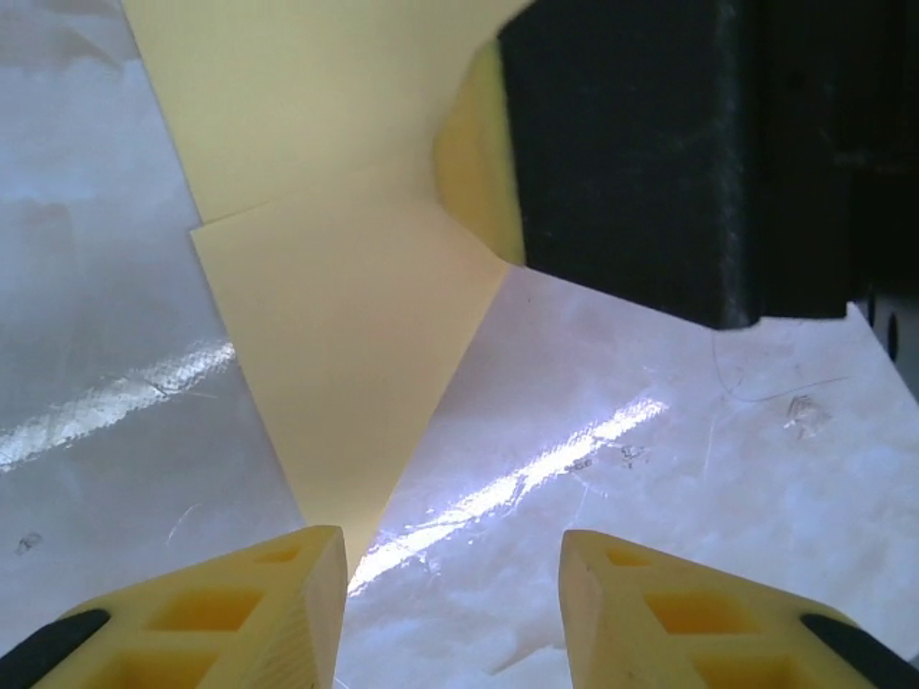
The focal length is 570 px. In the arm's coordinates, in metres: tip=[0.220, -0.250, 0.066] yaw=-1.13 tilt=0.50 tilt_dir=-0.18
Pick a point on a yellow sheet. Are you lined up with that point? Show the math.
Yellow sheet: pixel (352, 290)
Where the gripper would land: (389, 470)
Gap right in the image ≈ -0.009 m
Gap up in the image ≈ 0.046 m
Image right, in the arm's axes = (cos(yaw), sin(yaw)) = (cos(-1.13), sin(-1.13)) = (0.427, -0.904)
Image up, in the arm's axes = (-sin(yaw), cos(yaw)) = (0.904, 0.427)
Move = gap right × image right + gap up × image up = -0.009 × (0.427, -0.904) + 0.046 × (0.904, 0.427) = (0.038, 0.028) m
New position = tip + move = (0.220, -0.250) + (0.038, 0.028) = (0.258, -0.222) m
Distance to move = √(0.038² + 0.028²) = 0.047 m
Lined up (within 0.02 m)? 0.047 ≥ 0.02, so no
